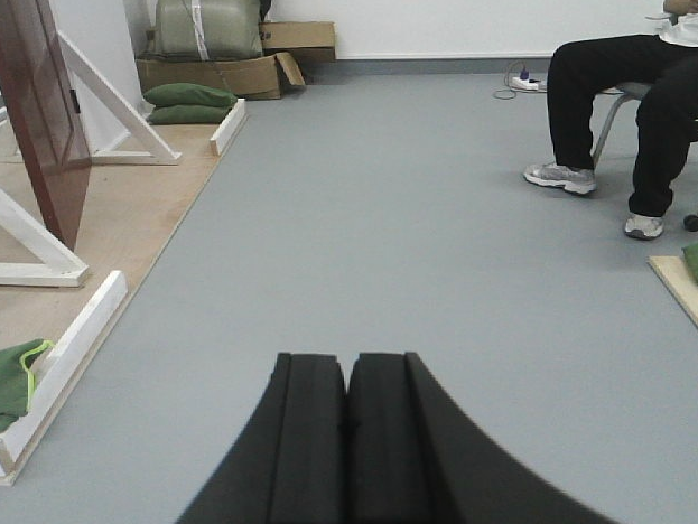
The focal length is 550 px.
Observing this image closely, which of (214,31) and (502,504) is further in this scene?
(214,31)

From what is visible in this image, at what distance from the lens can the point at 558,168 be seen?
7.323 ft

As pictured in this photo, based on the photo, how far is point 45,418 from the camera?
1.280 metres

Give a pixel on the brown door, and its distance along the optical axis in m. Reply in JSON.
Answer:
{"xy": [39, 108], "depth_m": 1.761}

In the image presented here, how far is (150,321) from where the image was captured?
5.210 feet

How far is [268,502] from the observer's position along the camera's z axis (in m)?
0.091

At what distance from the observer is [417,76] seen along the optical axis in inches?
148.84

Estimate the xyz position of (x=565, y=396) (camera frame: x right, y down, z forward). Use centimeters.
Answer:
(51.0, 31.8, 133.5)

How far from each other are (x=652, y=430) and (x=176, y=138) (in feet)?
7.933

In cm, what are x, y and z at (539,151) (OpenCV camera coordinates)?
(89.3, -52.0, 261.5)

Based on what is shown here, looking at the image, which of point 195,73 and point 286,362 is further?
point 195,73

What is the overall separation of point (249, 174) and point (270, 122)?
68.8cm

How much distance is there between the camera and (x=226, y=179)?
241.5cm

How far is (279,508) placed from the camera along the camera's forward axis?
0.293ft

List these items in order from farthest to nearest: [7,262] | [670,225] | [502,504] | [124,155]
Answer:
[124,155] > [670,225] > [7,262] > [502,504]

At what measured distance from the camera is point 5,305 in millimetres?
1643

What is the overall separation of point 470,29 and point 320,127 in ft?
4.724

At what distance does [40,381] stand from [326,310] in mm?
732
